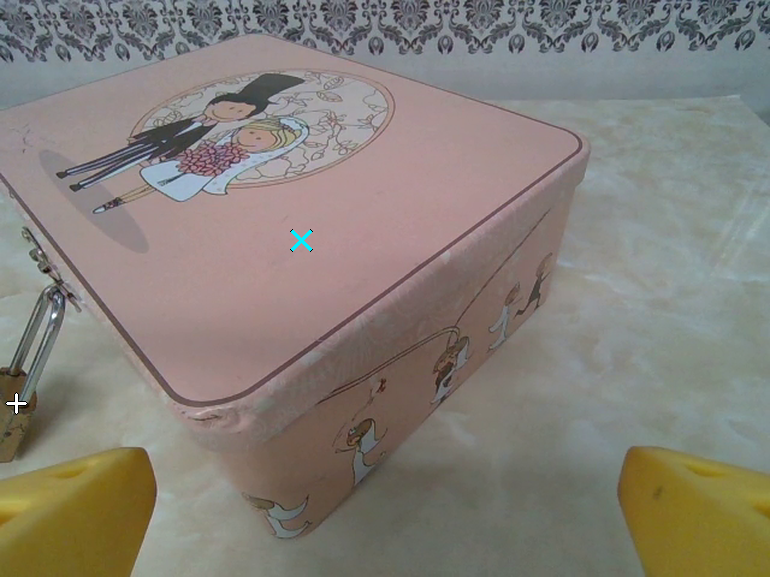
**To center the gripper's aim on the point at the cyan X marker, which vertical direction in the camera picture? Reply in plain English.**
I'd say up.

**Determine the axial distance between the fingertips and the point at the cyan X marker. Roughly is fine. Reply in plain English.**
Around 74 mm forward.

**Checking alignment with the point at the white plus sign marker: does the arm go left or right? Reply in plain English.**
The answer is left.

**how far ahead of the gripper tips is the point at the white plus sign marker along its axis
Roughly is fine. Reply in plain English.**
80 mm along the approach axis.

